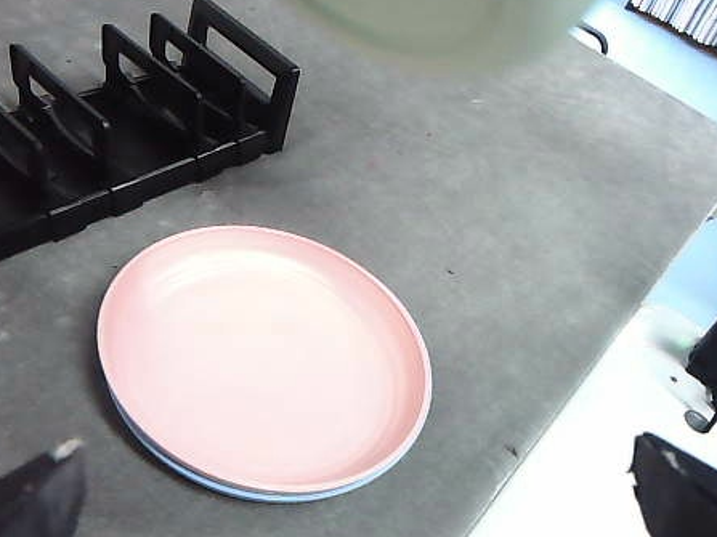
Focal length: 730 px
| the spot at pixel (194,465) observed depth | 377 millimeters |
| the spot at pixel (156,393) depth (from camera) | 420 millimeters |
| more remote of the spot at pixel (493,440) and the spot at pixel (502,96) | the spot at pixel (502,96) |
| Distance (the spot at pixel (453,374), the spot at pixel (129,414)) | 225 millimeters |
